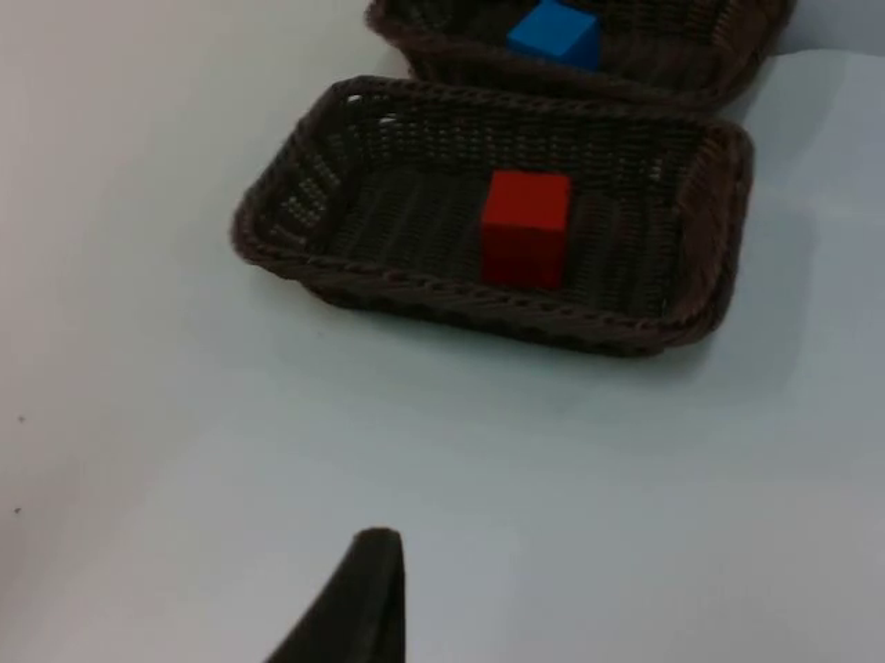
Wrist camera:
Operator: What displacement of the red wooden cube @ 527,206, in camera-frame left/right, up/down and forward/back, would make it coincide with the blue cube @ 560,33?
Robot: 35 millimetres to the right, 143 millimetres up and 112 millimetres forward.
Operator: Robot gripper fingers open to 120 millimetres: is the red wooden cube @ 527,206 narrow enough to fit between them?
Robot: Yes.
